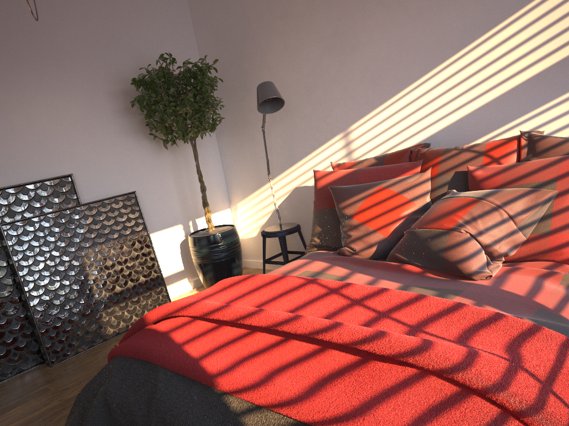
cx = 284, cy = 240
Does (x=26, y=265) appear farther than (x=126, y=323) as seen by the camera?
No

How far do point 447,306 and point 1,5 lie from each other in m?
3.51

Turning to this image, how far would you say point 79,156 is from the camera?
12.4 feet

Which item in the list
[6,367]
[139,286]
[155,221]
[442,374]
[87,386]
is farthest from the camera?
[155,221]

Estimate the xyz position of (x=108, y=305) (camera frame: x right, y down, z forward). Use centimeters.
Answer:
(-132, 49, 369)

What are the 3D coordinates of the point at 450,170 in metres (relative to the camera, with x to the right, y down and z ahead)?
(0.97, -0.40, 2.85)

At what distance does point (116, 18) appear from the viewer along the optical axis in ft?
13.0

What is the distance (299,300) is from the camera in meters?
2.03

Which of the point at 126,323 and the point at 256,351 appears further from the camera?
the point at 126,323

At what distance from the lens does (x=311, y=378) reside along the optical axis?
5.15 ft

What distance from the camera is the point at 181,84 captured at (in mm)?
4105

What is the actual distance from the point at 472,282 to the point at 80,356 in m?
2.69

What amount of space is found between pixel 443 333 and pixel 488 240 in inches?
30.1

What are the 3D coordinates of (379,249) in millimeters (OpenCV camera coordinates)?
(518, 54, 2690)

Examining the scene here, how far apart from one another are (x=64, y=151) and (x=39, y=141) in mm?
183

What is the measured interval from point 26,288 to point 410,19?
308 centimetres

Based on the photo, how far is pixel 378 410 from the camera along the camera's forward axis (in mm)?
1327

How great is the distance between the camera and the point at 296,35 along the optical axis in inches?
148

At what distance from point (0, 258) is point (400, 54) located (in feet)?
9.80

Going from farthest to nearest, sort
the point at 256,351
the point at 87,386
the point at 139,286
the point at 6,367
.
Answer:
the point at 139,286 → the point at 6,367 → the point at 87,386 → the point at 256,351

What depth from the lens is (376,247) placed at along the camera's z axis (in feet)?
8.82

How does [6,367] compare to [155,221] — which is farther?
[155,221]

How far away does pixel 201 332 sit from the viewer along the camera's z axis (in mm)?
2034
